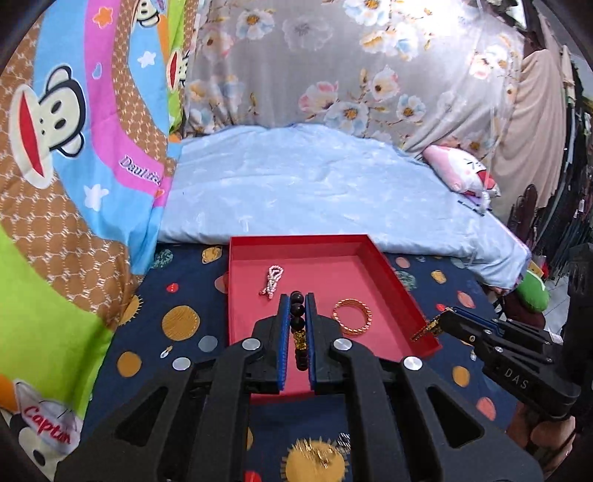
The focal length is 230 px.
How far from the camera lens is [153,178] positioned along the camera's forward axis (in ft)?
1.335

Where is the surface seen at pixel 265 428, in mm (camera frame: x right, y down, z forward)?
(-32, 191, 173)

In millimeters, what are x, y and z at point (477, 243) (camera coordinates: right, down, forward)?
(492, 7, 476)

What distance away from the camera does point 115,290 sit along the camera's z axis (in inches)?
9.68

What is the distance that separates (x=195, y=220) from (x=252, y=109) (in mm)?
803

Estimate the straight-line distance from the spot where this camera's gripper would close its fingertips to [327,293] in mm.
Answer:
217

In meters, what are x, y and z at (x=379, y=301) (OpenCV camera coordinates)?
(0.131, 0.096, 0.335)

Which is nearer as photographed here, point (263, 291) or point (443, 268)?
point (263, 291)

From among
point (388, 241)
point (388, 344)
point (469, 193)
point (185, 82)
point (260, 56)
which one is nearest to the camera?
point (388, 344)

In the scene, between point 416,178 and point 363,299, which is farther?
point 416,178

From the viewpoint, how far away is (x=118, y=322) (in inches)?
9.17

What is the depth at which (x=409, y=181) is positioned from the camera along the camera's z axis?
0.799m

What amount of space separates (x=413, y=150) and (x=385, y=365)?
1.263 metres

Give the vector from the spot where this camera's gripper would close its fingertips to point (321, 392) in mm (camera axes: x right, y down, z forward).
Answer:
(8, 16, -67)

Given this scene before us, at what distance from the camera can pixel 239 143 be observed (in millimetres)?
811

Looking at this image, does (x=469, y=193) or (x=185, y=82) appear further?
(x=469, y=193)

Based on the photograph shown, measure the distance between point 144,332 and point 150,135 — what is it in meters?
0.483

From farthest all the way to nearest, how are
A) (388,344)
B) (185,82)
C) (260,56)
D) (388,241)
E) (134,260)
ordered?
(260,56)
(185,82)
(388,241)
(134,260)
(388,344)

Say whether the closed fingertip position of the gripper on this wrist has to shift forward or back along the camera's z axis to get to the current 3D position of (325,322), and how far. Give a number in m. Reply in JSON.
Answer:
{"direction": "back", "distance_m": 0.037}

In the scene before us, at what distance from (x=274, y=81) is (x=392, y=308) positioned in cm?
100.0

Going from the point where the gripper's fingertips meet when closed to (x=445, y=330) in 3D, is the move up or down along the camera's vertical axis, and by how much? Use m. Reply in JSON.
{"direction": "down", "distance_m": 0.041}

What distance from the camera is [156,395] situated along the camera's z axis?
5.0cm

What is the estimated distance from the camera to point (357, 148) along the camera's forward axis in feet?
3.147

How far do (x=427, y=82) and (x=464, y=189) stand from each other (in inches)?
22.11

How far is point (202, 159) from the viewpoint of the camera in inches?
24.91

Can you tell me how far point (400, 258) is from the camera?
435mm

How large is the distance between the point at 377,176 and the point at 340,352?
77.5 cm
